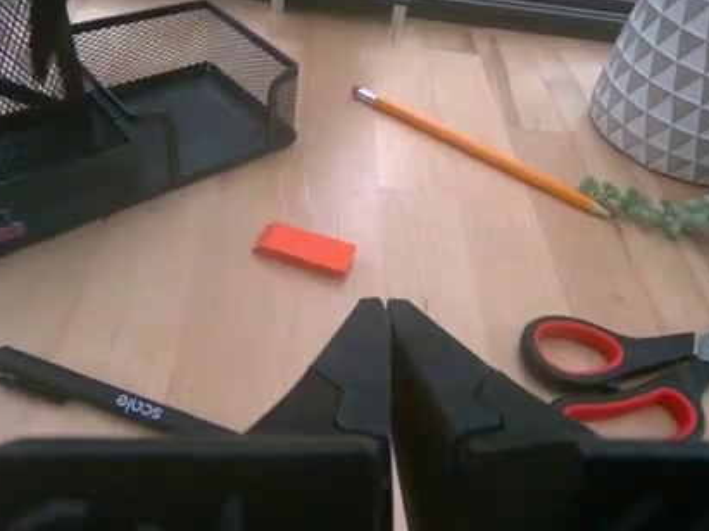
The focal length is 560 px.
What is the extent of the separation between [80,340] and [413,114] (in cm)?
25.4

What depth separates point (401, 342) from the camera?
0.087 m

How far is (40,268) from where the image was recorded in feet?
0.841

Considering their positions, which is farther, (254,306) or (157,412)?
(254,306)

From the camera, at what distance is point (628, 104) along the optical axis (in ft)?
1.241

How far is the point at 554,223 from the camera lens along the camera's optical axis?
334 millimetres

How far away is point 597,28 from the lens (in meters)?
0.522

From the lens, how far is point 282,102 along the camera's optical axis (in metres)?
0.322

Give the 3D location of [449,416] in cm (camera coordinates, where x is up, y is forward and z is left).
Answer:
(-1.8, 6.7, -1.1)

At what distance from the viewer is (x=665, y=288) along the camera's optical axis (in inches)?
12.19

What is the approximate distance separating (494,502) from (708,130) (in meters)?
0.376

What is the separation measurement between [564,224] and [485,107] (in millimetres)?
126

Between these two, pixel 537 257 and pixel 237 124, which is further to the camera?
pixel 237 124

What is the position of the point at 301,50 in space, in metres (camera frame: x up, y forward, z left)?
(0.171, 0.437, 0.043)

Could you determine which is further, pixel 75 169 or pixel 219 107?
pixel 219 107

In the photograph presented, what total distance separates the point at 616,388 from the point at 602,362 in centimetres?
1.6

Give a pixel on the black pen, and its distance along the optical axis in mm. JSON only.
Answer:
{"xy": [99, 395], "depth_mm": 210}

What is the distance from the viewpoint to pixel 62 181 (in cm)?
25.2
